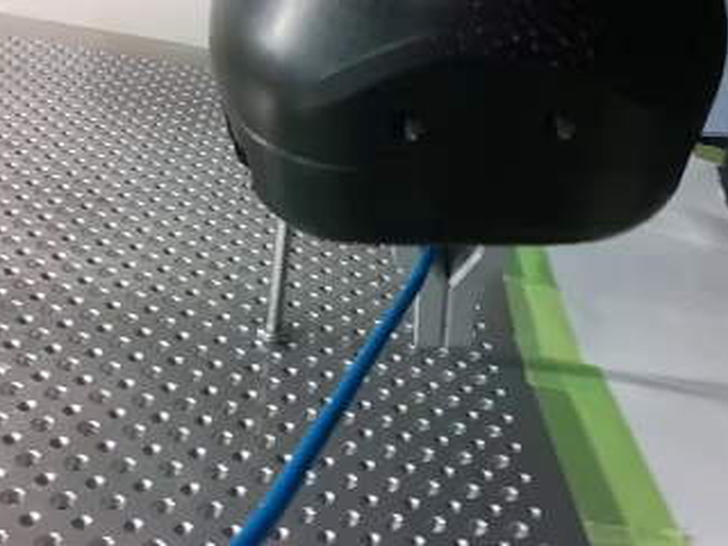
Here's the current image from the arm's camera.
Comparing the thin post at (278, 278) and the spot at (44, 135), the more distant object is the spot at (44, 135).
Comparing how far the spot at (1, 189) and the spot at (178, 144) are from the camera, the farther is the spot at (178, 144).
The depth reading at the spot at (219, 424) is 33.8 cm.
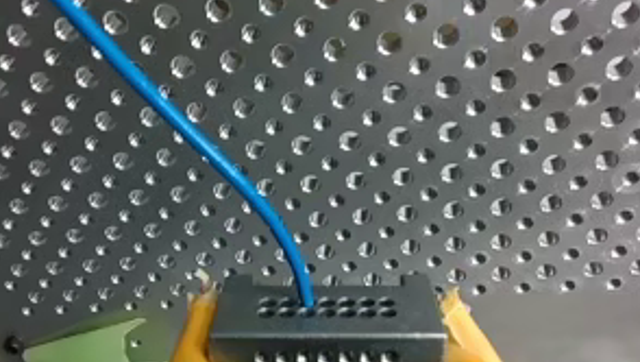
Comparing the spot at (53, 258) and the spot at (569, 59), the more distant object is the spot at (53, 258).
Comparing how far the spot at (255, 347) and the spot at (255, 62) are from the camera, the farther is the spot at (255, 62).
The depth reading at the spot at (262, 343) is 11.1 cm.
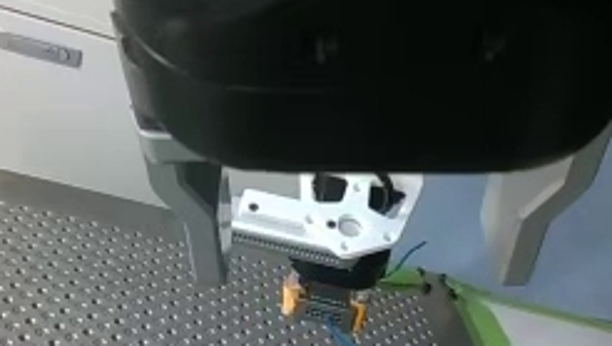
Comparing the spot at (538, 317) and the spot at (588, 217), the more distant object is the spot at (588, 217).
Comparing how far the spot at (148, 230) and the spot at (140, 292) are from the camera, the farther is the spot at (148, 230).
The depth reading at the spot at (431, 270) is 86.8 cm.
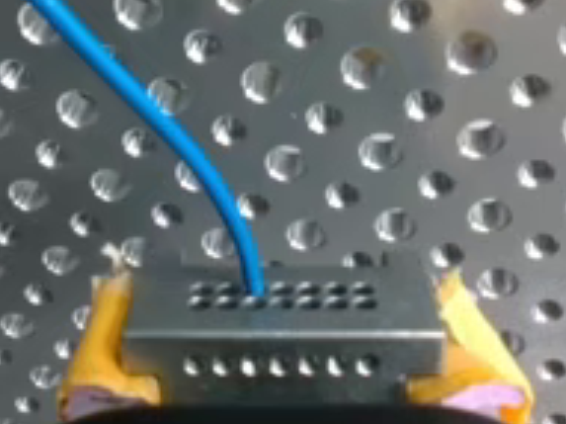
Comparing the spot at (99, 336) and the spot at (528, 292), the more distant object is the spot at (528, 292).
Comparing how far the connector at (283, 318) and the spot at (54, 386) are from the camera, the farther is the spot at (54, 386).
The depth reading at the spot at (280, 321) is 11.7 cm.
